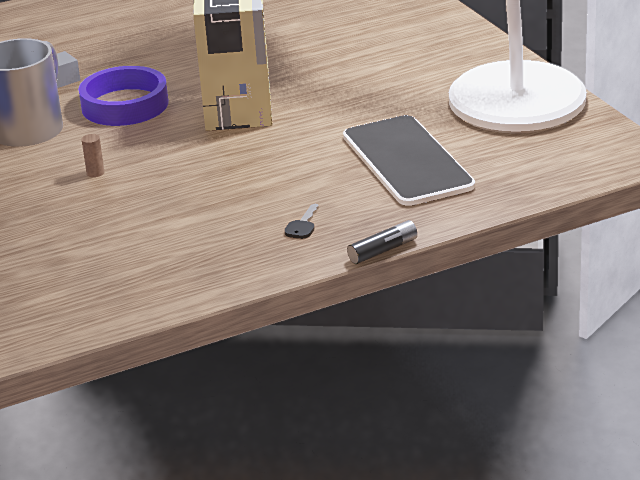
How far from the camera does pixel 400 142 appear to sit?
166.1 centimetres

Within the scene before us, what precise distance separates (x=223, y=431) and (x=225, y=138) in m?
0.959

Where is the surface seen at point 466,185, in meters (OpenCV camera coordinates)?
(0.136, -0.051, 1.583)

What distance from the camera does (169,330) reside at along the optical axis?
1427 millimetres

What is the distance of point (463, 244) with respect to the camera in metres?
1.525

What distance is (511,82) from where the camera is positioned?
171.9cm

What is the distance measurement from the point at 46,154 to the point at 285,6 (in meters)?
0.408

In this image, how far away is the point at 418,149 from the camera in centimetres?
164.7

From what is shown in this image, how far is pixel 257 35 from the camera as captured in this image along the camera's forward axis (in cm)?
167.1

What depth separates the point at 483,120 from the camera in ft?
5.513

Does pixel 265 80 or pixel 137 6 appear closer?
pixel 265 80

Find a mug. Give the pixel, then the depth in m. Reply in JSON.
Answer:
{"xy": [28, 92], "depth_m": 1.690}

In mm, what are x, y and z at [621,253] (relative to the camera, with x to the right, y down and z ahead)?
(486, 22, 2738)

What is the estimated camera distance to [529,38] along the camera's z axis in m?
2.442

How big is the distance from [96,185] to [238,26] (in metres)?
0.209

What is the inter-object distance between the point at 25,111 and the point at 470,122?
0.444m

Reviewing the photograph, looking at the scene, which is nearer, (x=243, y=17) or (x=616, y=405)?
(x=243, y=17)

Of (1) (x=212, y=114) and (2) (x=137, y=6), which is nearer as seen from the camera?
(1) (x=212, y=114)
